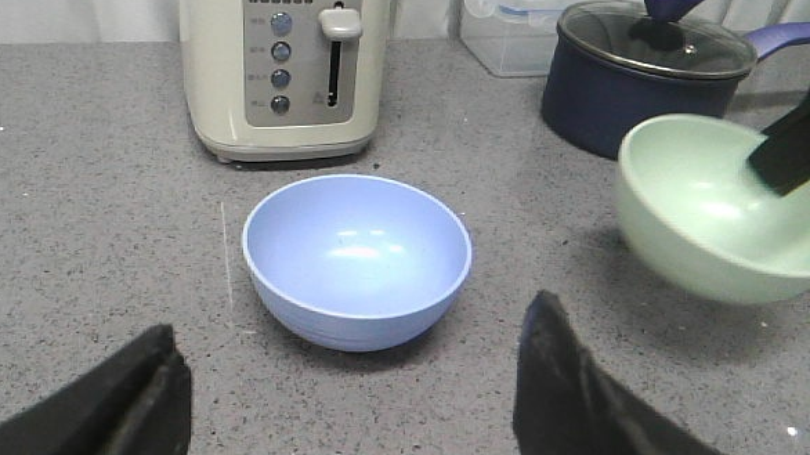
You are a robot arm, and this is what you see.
Determine the left-right offset of the green bowl located at (697, 215) from the fingertips.
[a] right by 21.7 centimeters [b] left by 21.7 centimeters
a
gap between jaw tips and the blue bowl located at (357, 257)?
[a] 92.9 centimeters [b] 33.8 centimeters [c] 56.0 centimeters
b
how far ahead along the gripper direction is the green bowl located at (697, 215)
[a] 47.9 centimeters [b] 31.7 centimeters
b
